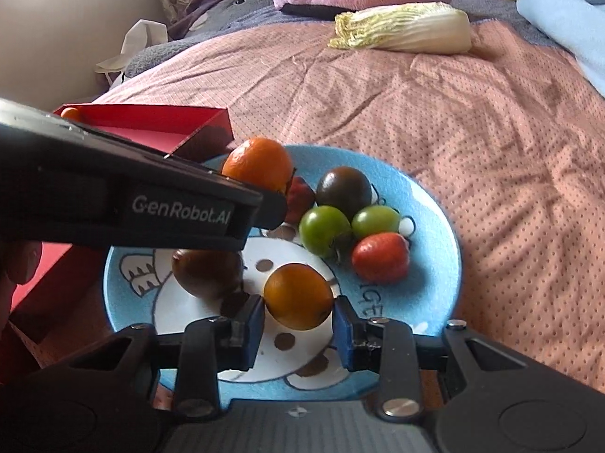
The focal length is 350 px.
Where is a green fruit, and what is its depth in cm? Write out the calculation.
Location: (323, 226)
Edges: (307, 249), (339, 210)
Apparent span = sqrt((339 - 307)^2 + (249 - 210)^2) = 50 px
True span ≈ 3.0 cm
Depth = focal length * true span / apparent span = 350 * 3.0 / 50 = 21.0 cm
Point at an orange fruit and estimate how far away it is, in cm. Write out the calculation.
Location: (298, 295)
Edges: (273, 272), (323, 321)
Apparent span = sqrt((323 - 273)^2 + (321 - 272)^2) = 70 px
True span ≈ 2.9 cm
Depth = focal length * true span / apparent span = 350 * 2.9 / 70 = 14.5 cm
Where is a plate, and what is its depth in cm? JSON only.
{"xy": [298, 366], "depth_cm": 16.2}
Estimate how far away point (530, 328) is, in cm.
15.9
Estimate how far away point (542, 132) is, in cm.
26.5
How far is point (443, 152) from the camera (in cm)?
27.4
